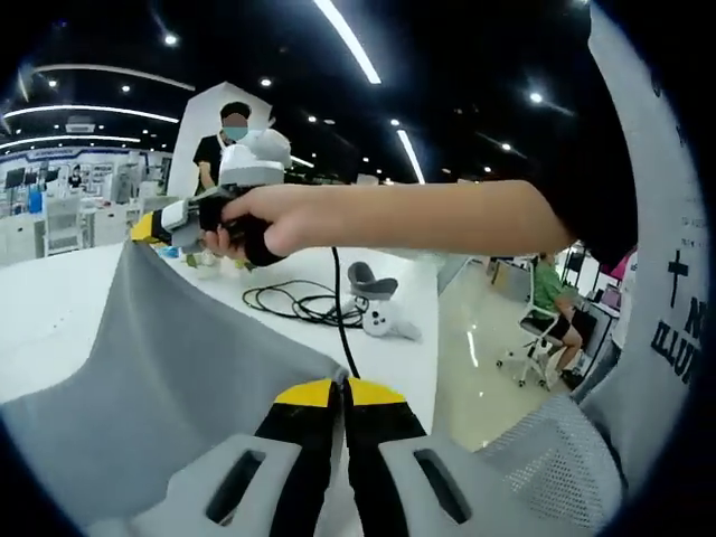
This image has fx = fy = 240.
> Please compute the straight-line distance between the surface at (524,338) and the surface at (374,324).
I'd say 306.1 cm.
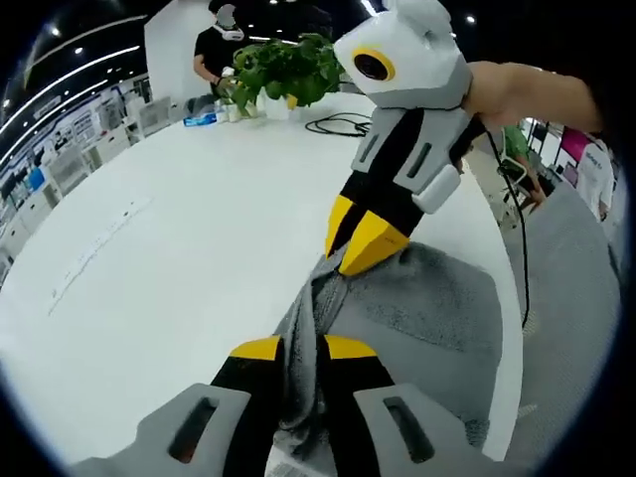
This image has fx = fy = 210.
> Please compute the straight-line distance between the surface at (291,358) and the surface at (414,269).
I'd say 12.5 cm.
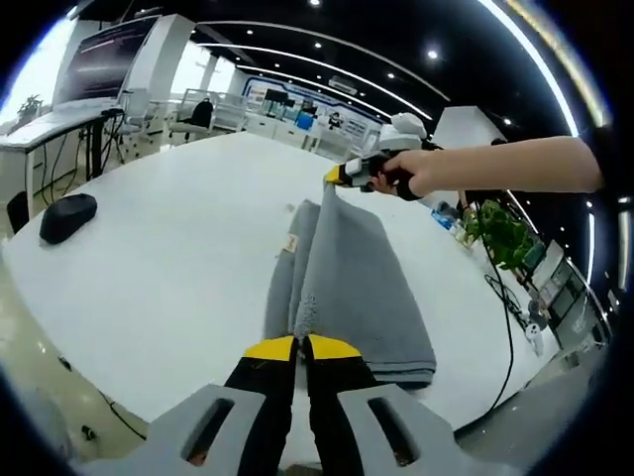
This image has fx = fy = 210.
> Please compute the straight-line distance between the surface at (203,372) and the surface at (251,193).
I'd say 32.2 cm.
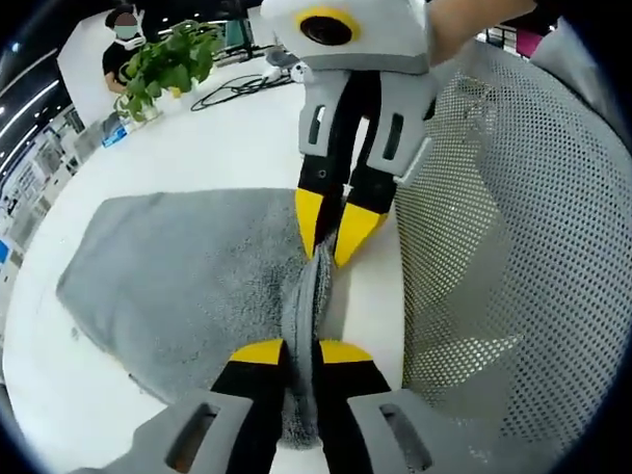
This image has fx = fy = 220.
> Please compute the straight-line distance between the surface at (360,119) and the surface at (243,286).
I'd say 13.8 cm.
